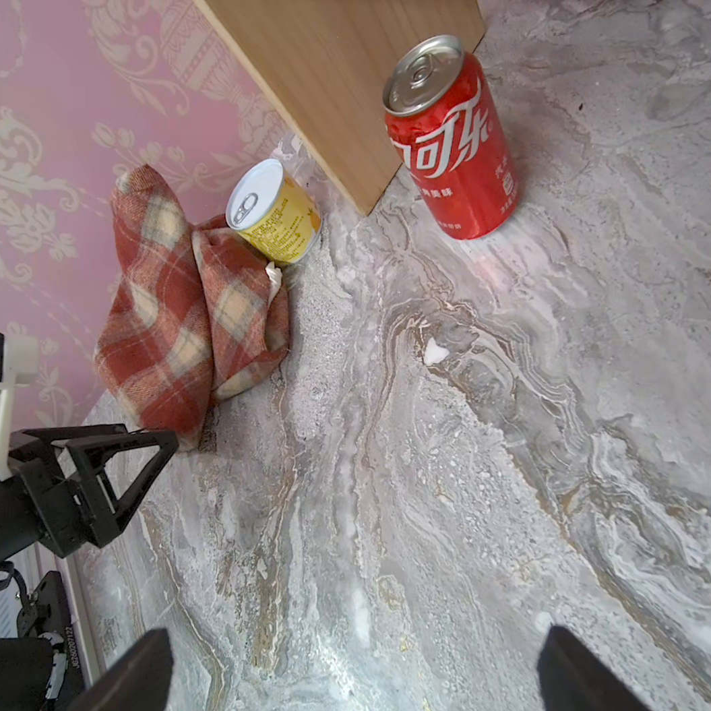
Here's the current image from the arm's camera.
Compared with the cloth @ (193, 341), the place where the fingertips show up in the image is lower.
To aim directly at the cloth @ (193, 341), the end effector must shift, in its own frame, down.
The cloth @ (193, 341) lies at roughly 451 millimetres from the camera.
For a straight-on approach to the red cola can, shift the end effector 55 millimetres to the right and 102 millimetres up.
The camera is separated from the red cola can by 269 millimetres.
